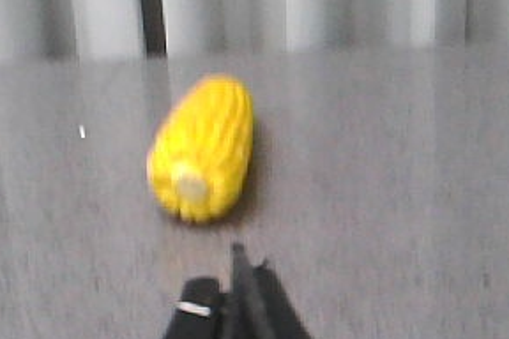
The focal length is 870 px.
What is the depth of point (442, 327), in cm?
35.3
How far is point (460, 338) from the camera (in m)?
0.345
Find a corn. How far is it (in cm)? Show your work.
Position in the image: (202, 145)
Edges: (158, 132), (249, 162)
Span in the image = sqrt((249 - 158)^2 + (162 - 132)^2) = 96 px
Actual span ≈ 5.2 cm
Distance from the camera = focal length * actual span / span in the image = 870 * 5.2 / 96 = 47.1 cm
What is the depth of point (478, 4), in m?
0.785
